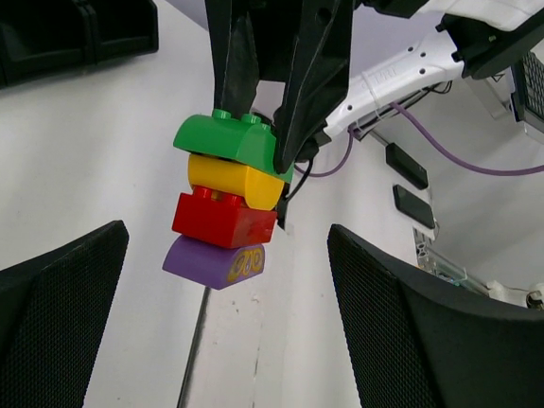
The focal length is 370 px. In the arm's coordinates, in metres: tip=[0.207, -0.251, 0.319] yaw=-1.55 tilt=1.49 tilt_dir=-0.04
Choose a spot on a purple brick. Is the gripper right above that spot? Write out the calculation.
Purple brick: pixel (217, 268)
Where the gripper would land: (192, 253)
Error right in the image ≈ 0.010 m
Error up in the image ≈ -0.007 m
Image right, in the arm's axes = (cos(yaw), sin(yaw)) = (cos(-1.55), sin(-1.55)) = (0.021, -1.000)
Image up, in the arm's axes = (-sin(yaw), cos(yaw)) = (1.000, 0.021)
Move = error right · image right + error up · image up = 0.010 · (0.021, -1.000) + (-0.007) · (1.000, 0.021) = (-0.007, -0.010) m
Goal = tip + move = (0.207, -0.251) + (-0.007, -0.010) = (0.200, -0.261) m
Length of the move = √((-0.007)² + (-0.010)²) = 0.012 m
Lined up (within 0.02 m)? 0.012 < 0.02, so yes
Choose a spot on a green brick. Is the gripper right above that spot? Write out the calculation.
Green brick: pixel (244, 141)
Where the gripper would land: (192, 253)
Error right in the image ≈ 0.002 m
Error up in the image ≈ 0.039 m
Image right, in the arm's axes = (cos(yaw), sin(yaw)) = (cos(-1.55), sin(-1.55)) = (0.021, -1.000)
Image up, in the arm's axes = (-sin(yaw), cos(yaw)) = (1.000, 0.021)
Move = error right · image right + error up · image up = 0.002 · (0.021, -1.000) + 0.039 · (1.000, 0.021) = (0.039, -0.001) m
Goal = tip + move = (0.207, -0.251) + (0.039, -0.001) = (0.246, -0.252) m
Length of the move = √(0.039² + (-0.001)²) = 0.039 m
Lined up (within 0.02 m)? 0.039 ≥ 0.02, so no
